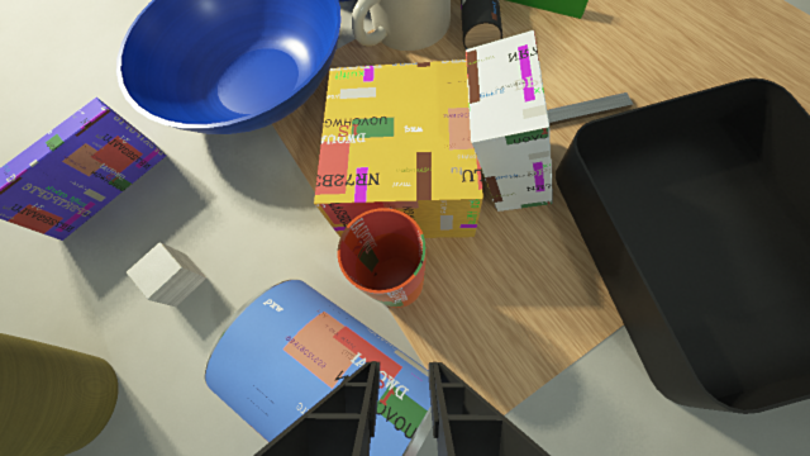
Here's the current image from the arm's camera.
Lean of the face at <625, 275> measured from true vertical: 0 degrees
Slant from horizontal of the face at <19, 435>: 83 degrees
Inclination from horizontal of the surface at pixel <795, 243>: 0 degrees
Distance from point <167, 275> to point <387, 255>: 147 mm
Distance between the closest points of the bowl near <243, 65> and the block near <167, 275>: 81 mm
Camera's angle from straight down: 23 degrees
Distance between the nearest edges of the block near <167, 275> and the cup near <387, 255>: 121 mm
